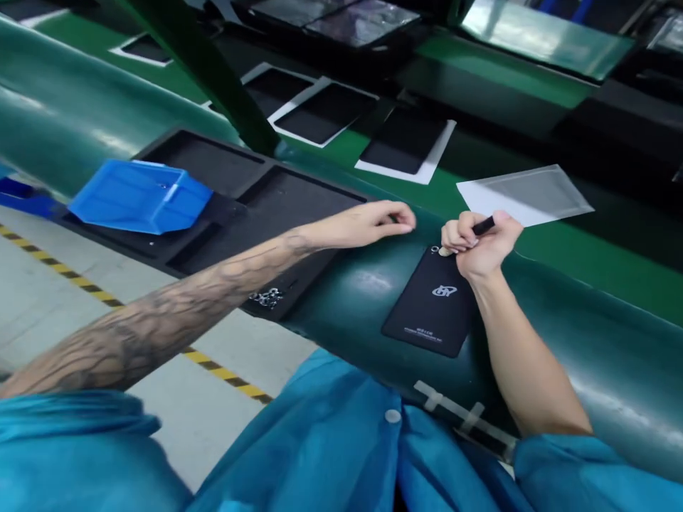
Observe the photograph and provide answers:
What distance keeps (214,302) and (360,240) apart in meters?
0.161

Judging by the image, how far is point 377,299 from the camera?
35.9 centimetres

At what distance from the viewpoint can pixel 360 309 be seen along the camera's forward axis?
1.176 feet

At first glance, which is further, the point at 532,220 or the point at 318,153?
the point at 318,153

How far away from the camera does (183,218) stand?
43.4cm

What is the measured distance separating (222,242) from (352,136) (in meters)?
0.374

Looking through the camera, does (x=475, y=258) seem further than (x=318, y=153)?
No

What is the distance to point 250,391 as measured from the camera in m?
1.082

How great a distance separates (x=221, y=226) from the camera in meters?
0.446

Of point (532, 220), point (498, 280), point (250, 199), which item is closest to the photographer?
point (498, 280)

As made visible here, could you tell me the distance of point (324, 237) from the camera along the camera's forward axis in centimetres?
25.5

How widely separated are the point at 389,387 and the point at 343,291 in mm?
200

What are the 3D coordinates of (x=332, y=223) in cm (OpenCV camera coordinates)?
(-0.9, -4.8, 25.7)

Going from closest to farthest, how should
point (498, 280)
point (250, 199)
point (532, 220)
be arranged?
point (498, 280) < point (532, 220) < point (250, 199)

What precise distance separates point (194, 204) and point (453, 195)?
17.56 inches

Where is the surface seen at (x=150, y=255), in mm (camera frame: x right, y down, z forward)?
(-285, -2, 441)

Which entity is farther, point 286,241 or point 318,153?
point 318,153

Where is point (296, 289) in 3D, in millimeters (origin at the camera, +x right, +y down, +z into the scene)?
(-62, 67, 364)

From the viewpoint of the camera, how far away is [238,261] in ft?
0.806

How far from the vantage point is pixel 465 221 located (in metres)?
0.233

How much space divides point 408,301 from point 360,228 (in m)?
0.177

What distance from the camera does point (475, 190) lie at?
1.231 feet

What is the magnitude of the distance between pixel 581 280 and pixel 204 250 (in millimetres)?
639
